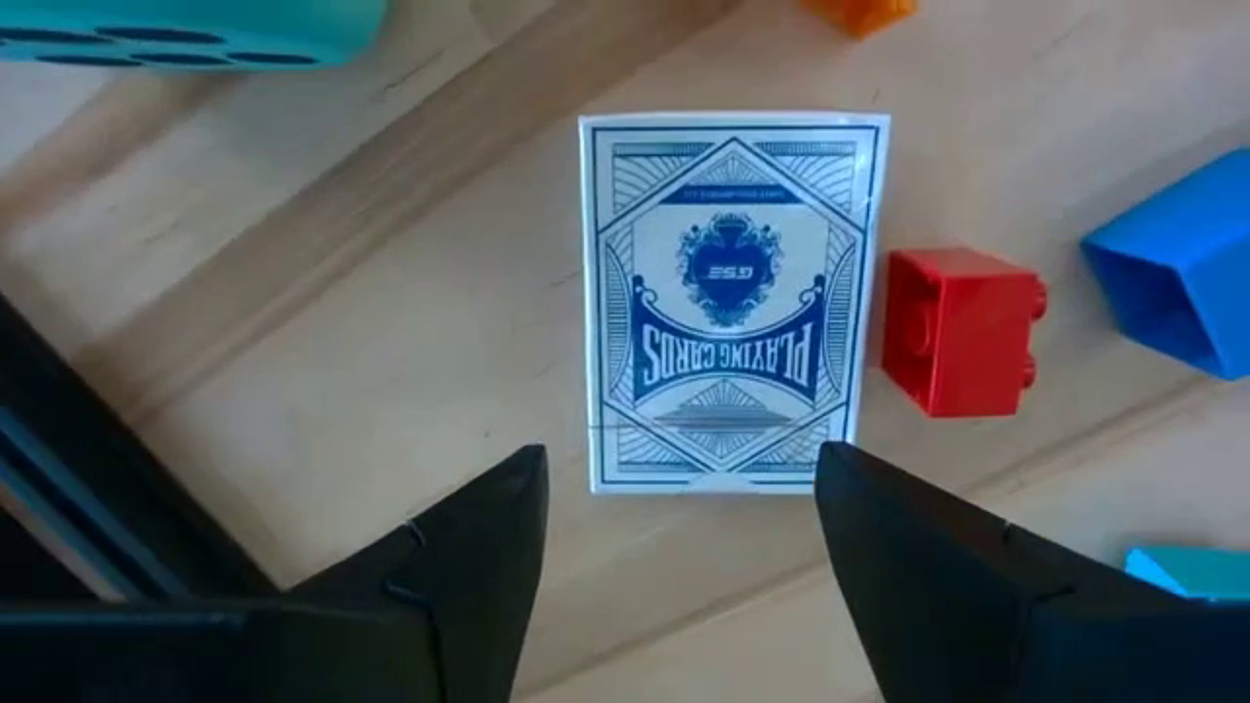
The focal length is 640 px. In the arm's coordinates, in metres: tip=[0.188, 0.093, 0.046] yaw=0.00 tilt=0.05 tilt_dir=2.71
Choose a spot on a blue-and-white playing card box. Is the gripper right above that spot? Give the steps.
Blue-and-white playing card box: pixel (733, 303)
Spot straight below the gripper: (681, 378)
Gap right in the picture ≈ 0.012 m
Gap up in the picture ≈ 0.018 m
Picture right, in the arm's axes = (cos(yaw), sin(yaw)) = (cos(0.00), sin(0.00)) = (1.000, 0.000)
Picture up, in the arm's axes = (-sin(yaw), cos(yaw)) = (0.000, 1.000)
Move = gap right × picture right + gap up × picture up = 0.012 × (1.000, 0.000) + 0.018 × (0.000, 1.000) = (0.012, 0.018) m
Target = tip + move = (0.188, 0.093) + (0.012, 0.018) = (0.200, 0.111) m
Length of the move = √(0.012² + 0.018²) = 0.022 m
Lined up (within 0.02 m)? 0.022 ≥ 0.02, so no
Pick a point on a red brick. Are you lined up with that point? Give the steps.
Red brick: pixel (961, 334)
Spot straight below the gripper: (681, 378)
Gap right in the picture ≈ 0.059 m
Gap up in the picture ≈ 0.014 m
Picture right, in the arm's axes = (cos(yaw), sin(yaw)) = (cos(0.00), sin(0.00)) = (1.000, 0.000)
Picture up, in the arm's axes = (-sin(yaw), cos(yaw)) = (0.000, 1.000)
Move = gap right × picture right + gap up × picture up = 0.059 × (1.000, 0.000) + 0.014 × (0.000, 1.000) = (0.059, 0.014) m
Target = tip + move = (0.188, 0.093) + (0.059, 0.014) = (0.247, 0.107) m
Length of the move = √(0.059² + 0.014²) = 0.061 m
Lined up (within 0.02 m)? 0.061 ≥ 0.02, so no
